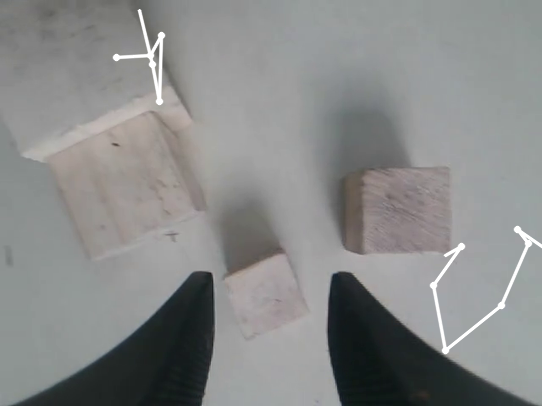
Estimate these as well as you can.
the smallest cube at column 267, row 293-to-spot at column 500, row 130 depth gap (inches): 2.0
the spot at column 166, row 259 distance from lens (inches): 10.9
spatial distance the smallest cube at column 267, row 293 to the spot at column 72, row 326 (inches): 5.2
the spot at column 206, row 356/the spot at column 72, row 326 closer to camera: spot at column 206, row 356
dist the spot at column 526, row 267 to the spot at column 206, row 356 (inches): 10.0
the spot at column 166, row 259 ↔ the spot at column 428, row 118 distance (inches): 7.8
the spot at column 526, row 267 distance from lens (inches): 11.0
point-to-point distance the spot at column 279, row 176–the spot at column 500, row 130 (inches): 6.1
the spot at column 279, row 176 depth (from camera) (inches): 11.1
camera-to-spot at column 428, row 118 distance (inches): 11.2
